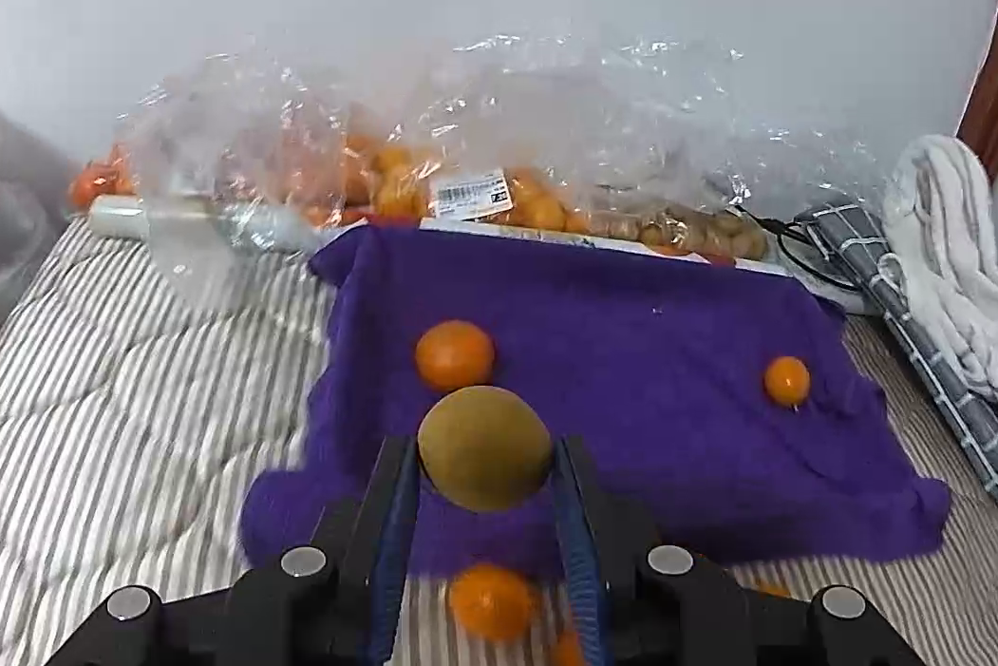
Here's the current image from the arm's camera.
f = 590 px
Moving the small olive-brown round fruit at pixel (484, 449) so it sits at the orange at pixel (490, 599): farther from the camera, or closer to the camera?
=> Farther.
From the viewpoint of the camera, is the purple towel at pixel (643, 355) to the right or left of the orange at pixel (490, 599)?
=> Right.
Going by the image alone, is the purple towel at pixel (643, 355) on the right or the left of the small olive-brown round fruit at pixel (484, 449)?
=> Right.
Down or up: in the picture, where is the orange at pixel (490, 599) compared with the small olive-brown round fruit at pixel (484, 449)?
=> Down.
If the purple towel at pixel (643, 355) is the reference, is the orange at pixel (490, 599) closer to the camera or farther away?
=> Closer.
